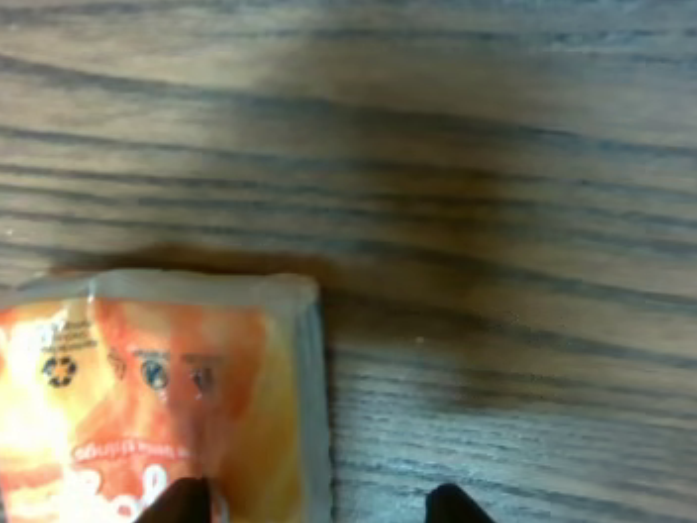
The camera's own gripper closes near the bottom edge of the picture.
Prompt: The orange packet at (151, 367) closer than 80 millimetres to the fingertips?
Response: Yes.

